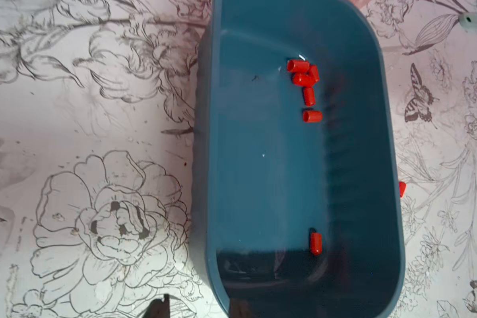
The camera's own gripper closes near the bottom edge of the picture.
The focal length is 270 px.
Which way is the shallow teal plastic storage box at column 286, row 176 from the gripper, left or right? Return JSON.
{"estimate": "right"}
Can you tell how far the shallow teal plastic storage box is from the camera? Give it in mm. Return JSON.
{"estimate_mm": 251}
